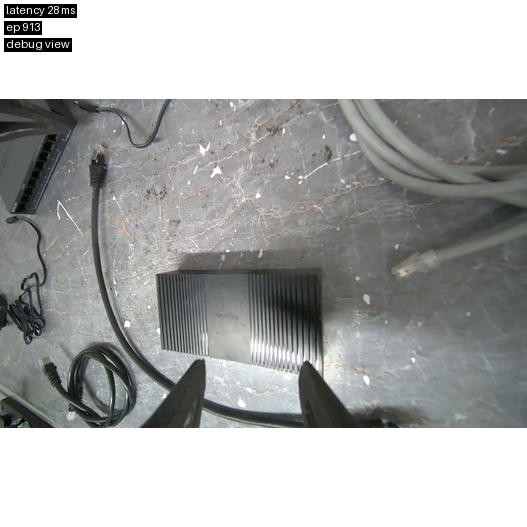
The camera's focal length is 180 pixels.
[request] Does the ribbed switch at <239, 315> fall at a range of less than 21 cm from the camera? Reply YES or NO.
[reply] YES
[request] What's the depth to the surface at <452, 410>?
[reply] Looking through the camera, the surface at <452, 410> is about 11.9 cm away.
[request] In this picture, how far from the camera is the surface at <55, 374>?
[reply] From the viewpoint of this photo, the surface at <55, 374> is 25.3 cm away.
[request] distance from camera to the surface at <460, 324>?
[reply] The distance between the camera and the surface at <460, 324> comes out to 11.5 cm.
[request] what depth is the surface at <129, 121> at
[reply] Looking through the camera, the surface at <129, 121> is about 20.0 cm away.
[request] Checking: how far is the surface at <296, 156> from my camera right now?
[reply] Measured from the camera, the surface at <296, 156> is 14.2 cm away.
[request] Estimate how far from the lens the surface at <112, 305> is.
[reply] In this image, the depth of the surface at <112, 305> is roughly 23.2 cm.
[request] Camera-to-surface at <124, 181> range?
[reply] From the look of it, the surface at <124, 181> is 20.9 cm from the camera.
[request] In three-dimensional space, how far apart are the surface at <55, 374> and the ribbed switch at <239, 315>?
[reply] A string stretched from the surface at <55, 374> to the ribbed switch at <239, 315> would measure 30.4 cm.
